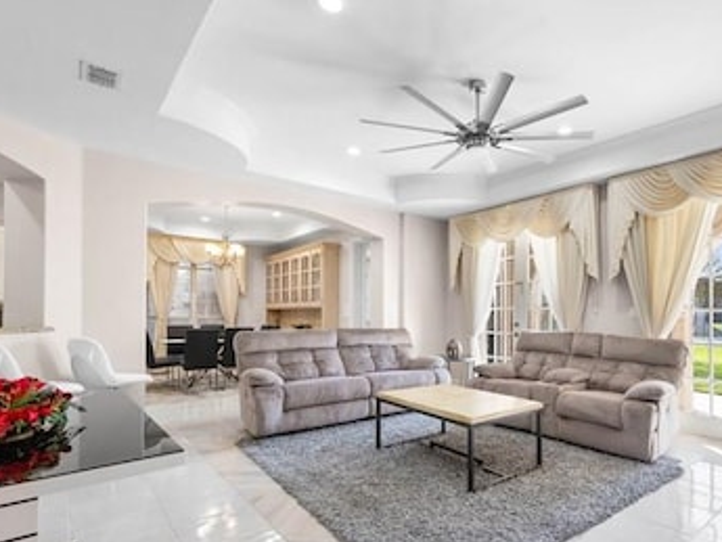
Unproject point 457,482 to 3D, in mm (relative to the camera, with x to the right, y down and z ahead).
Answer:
(660, 1407, 2860)

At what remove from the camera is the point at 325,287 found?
28.7ft

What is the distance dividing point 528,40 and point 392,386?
3516mm

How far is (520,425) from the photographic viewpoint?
13.2 feet

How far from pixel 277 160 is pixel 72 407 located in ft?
11.9

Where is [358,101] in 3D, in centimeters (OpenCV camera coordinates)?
(7, -139, 408)

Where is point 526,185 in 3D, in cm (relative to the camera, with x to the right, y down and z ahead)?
(208, -104, 539)

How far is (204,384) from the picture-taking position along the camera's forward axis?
26.5 ft

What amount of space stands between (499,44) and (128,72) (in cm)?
232

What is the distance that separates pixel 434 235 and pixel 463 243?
0.65 meters

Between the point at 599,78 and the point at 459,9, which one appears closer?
the point at 459,9

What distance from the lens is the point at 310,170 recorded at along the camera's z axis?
19.2ft

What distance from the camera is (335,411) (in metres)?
4.58

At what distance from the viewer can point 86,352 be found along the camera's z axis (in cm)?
462

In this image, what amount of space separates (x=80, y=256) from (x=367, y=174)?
311cm

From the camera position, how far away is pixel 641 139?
4.06 m

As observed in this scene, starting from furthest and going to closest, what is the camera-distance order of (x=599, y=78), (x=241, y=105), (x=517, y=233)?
(x=517, y=233), (x=241, y=105), (x=599, y=78)

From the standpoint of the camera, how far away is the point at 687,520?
2.08 meters

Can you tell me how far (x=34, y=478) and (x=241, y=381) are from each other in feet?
10.3

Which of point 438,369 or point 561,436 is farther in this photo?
point 438,369

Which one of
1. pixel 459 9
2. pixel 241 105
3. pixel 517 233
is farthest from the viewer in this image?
pixel 517 233

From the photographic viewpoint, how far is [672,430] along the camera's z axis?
125 inches

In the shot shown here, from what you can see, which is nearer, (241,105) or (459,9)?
(459,9)
